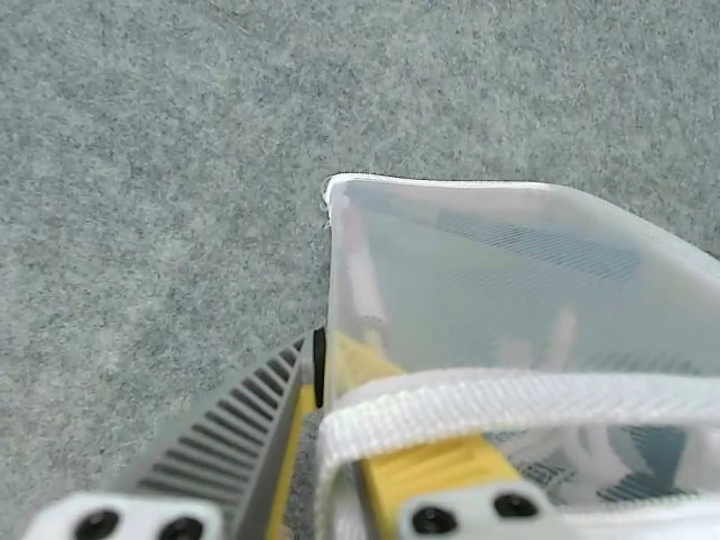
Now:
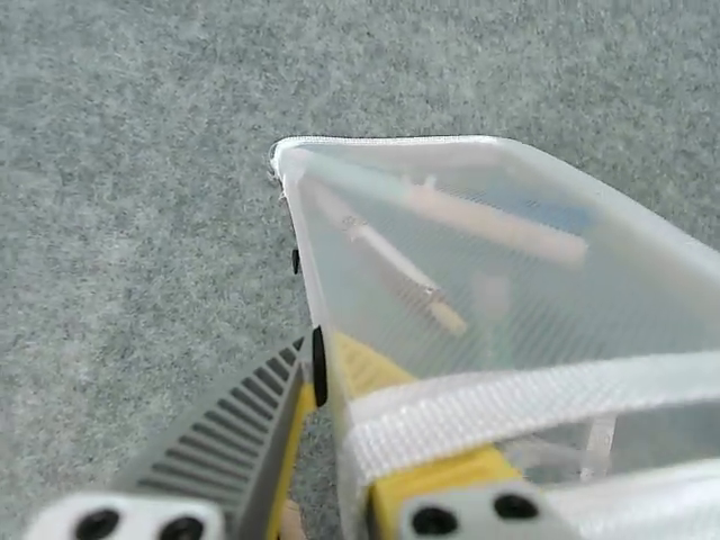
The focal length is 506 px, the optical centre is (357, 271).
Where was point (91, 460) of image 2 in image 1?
[102, 452]
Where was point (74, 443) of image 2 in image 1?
[90, 432]
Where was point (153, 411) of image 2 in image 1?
[171, 412]
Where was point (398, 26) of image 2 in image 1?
[468, 90]
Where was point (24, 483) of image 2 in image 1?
[30, 463]
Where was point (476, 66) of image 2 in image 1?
[533, 140]
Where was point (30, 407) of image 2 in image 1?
[53, 388]
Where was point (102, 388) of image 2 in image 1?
[128, 381]
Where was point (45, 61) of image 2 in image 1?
[139, 59]
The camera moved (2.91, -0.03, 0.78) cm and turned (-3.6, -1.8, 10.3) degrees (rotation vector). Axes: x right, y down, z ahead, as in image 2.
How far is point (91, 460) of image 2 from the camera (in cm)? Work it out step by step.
Same point in image 1: (102, 452)
Lens distortion: small
Without the rotation = (102, 452) rotated by (3.6, 1.8, -10.3) degrees = (159, 454)
Shift in x = 159 − 91 = 68 px
Pixels from centre = 159 − 357 = -198 px
Depth = (focal length × move right − pixels from centre × move ahead) ÷ shift = (506 × 2.91 − (-198) × 0.78) ÷ 68 = (1472.46 − (-154.44)) ÷ 68 = 1626.9 ÷ 68 = 23.9 cm
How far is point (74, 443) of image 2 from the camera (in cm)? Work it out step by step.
Same point in image 1: (90, 432)
Lens distortion: small
Without the rotation = (90, 432) rotated by (3.6, 1.8, -10.3) degrees = (144, 438)
Shift in x = 144 − 74 = 70 px
Pixels from centre = 144 − 357 = -213 px
Depth = (focal length × move right − pixels from centre × move ahead) ÷ shift = (506 × 2.91 − (-213) × 0.78) ÷ 70 = (1472.46 − (-166.14)) ÷ 70 = 1638.6 ÷ 70 = 23.4 cm
